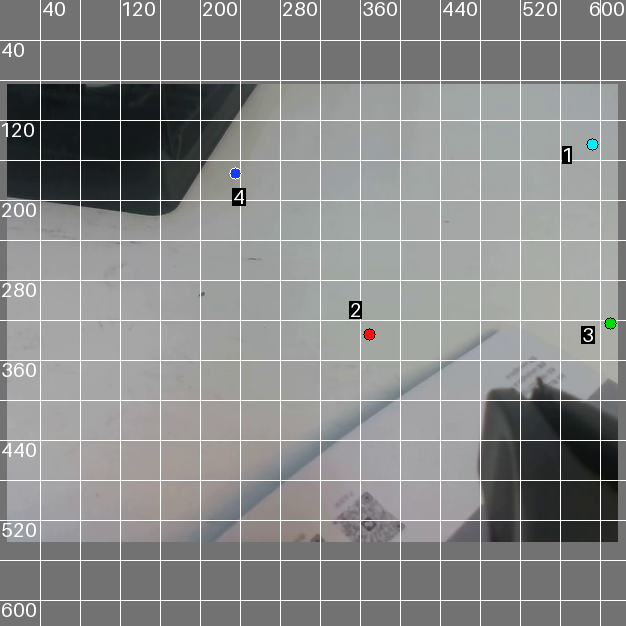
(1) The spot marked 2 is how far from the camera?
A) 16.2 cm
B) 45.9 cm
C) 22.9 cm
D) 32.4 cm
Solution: D) 32.4 cm
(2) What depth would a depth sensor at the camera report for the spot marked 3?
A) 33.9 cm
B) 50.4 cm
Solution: A) 33.9 cm
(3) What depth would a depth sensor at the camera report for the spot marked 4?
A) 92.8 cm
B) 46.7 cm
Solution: B) 46.7 cm
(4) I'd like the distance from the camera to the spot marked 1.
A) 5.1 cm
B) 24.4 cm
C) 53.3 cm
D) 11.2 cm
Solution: C) 53.3 cm
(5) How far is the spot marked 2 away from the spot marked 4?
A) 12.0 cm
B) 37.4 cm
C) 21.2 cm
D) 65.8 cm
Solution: C) 21.2 cm
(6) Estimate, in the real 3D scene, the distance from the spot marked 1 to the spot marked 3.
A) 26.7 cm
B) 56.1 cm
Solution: A) 26.7 cm
